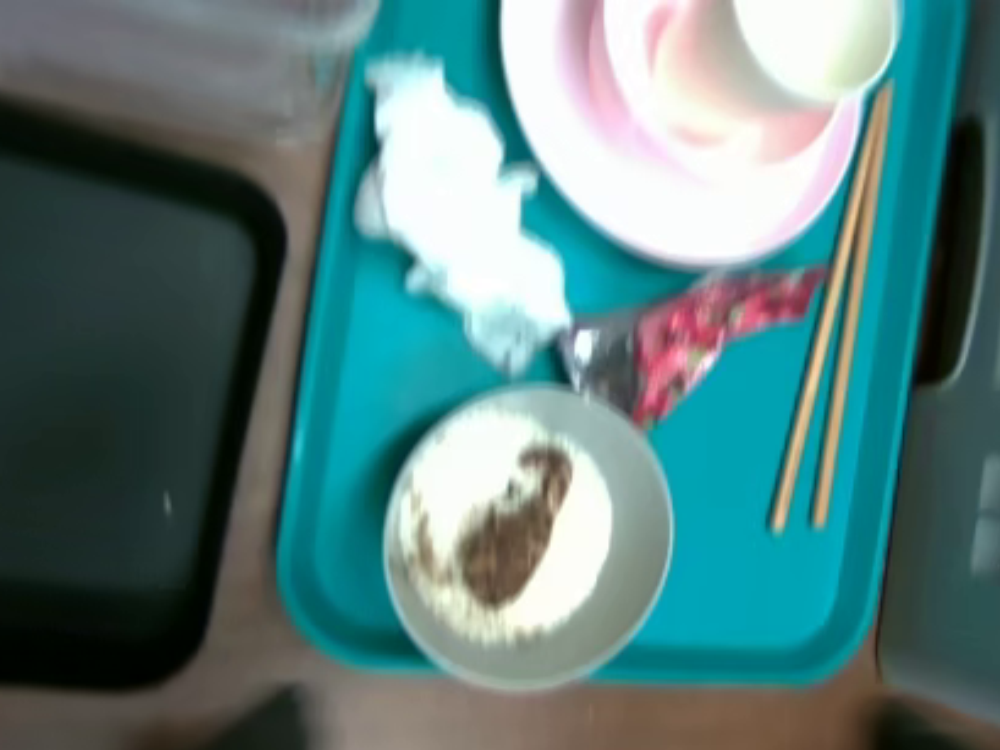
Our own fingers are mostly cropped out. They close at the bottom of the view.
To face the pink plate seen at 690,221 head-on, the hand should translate 46 mm to the right and 2 mm up.
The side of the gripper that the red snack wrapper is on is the right.
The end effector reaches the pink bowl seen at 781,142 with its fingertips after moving 83 mm to the right, 37 mm up and 299 mm forward.
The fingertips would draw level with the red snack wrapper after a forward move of 256 mm.
